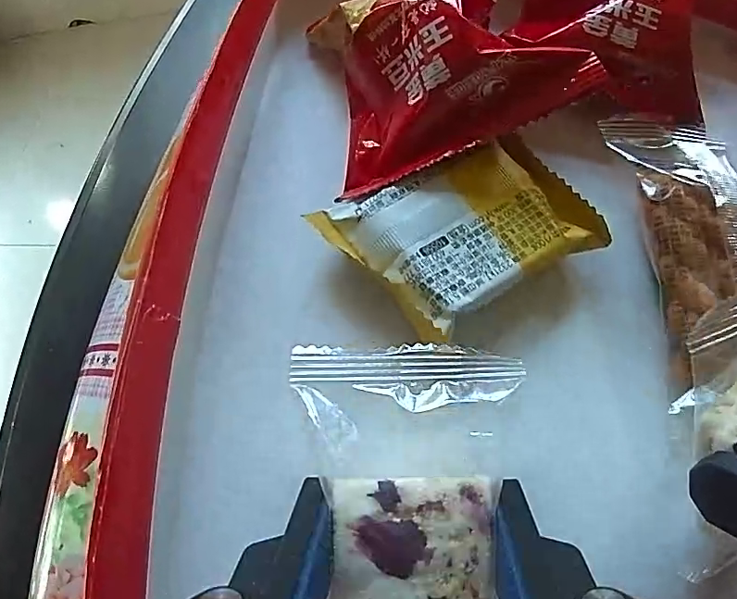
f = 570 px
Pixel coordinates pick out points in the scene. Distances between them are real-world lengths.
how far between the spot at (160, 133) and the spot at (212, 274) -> It comes to 10.6 cm.
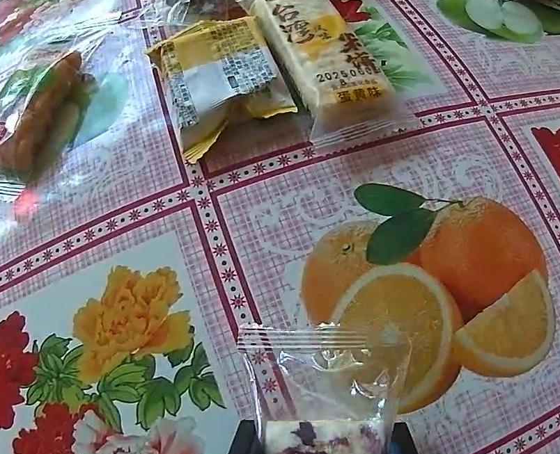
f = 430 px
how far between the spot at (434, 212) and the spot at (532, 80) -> It comes to 9.5 cm.
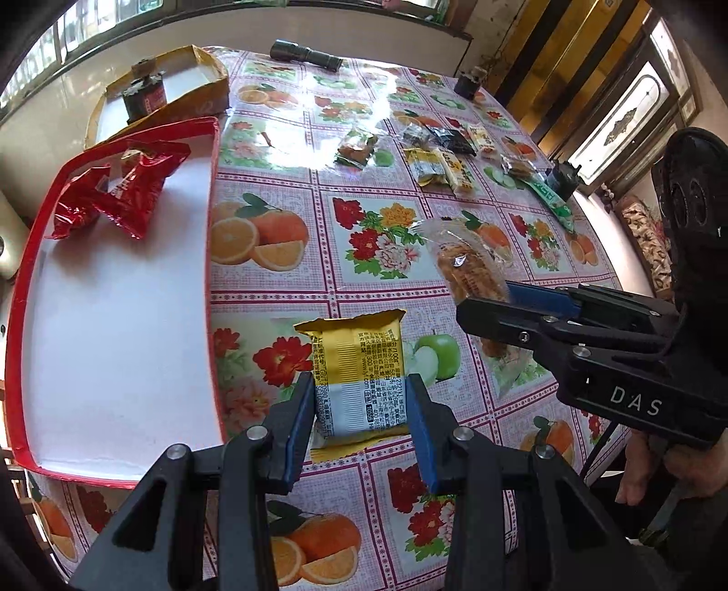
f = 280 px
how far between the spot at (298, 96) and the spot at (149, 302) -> It comes to 36.0 cm.
